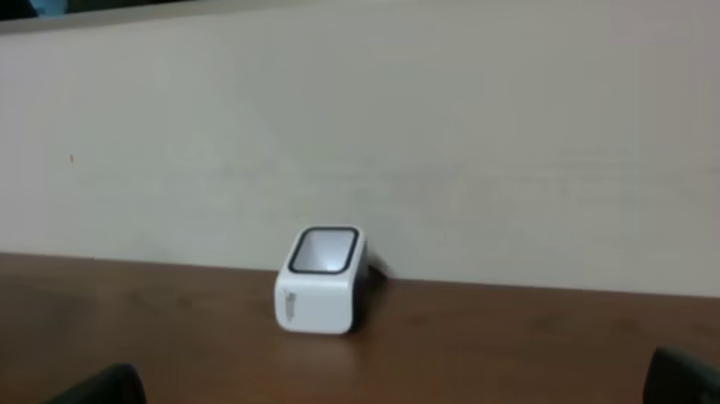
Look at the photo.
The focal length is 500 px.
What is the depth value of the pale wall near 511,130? About 57.7 cm from the camera.
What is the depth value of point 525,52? About 55.0 cm from the camera.
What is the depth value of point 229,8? About 64.7 cm from the camera.
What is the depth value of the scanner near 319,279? About 53.7 cm from the camera.
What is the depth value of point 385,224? About 65.8 cm from the camera.
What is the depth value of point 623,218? About 56.4 cm from the camera.
